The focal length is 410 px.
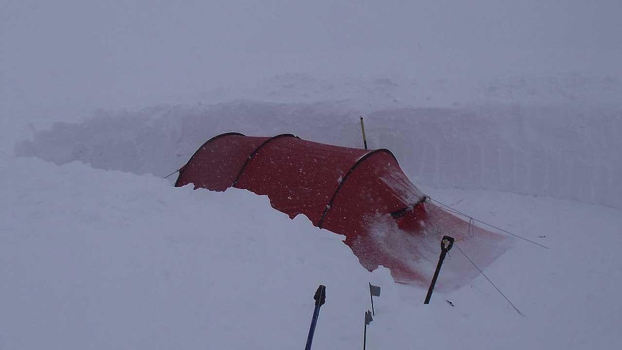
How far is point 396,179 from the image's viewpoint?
568 cm

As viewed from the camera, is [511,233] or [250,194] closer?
[250,194]

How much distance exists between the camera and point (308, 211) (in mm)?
5359

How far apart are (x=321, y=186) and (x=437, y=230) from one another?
66.7 inches

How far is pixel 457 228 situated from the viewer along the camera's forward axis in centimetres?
589

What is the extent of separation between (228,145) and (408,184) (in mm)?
2868

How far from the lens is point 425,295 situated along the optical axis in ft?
14.5

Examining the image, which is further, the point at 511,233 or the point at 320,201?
the point at 511,233

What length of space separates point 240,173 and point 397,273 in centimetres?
263

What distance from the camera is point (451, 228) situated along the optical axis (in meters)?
5.83

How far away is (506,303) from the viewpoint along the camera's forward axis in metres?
4.58

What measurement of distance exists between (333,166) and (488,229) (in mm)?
2925

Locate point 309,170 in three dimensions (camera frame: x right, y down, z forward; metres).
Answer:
(-0.02, -0.06, 5.64)

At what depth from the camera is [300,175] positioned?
5.62 m

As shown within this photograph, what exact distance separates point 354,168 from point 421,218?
1106 millimetres

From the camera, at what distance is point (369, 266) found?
195 inches

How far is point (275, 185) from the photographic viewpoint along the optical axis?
5.68 meters

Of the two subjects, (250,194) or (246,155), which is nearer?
(250,194)

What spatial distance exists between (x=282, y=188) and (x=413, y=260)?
1.94 meters

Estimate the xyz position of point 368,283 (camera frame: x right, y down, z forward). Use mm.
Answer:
(521, 977, 3719)

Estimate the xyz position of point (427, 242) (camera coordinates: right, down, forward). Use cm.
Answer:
(154, 90, 543)
